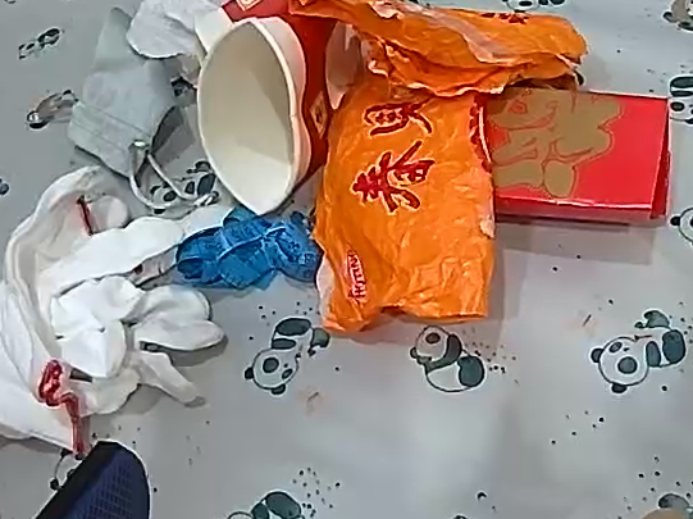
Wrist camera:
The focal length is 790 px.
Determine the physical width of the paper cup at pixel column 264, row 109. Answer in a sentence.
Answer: The real width of the paper cup at pixel column 264, row 109 is roughly 57mm.
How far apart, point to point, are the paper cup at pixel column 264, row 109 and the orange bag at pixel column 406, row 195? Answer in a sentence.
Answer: As the crow flies, the paper cup at pixel column 264, row 109 to the orange bag at pixel column 406, row 195 is 74mm.
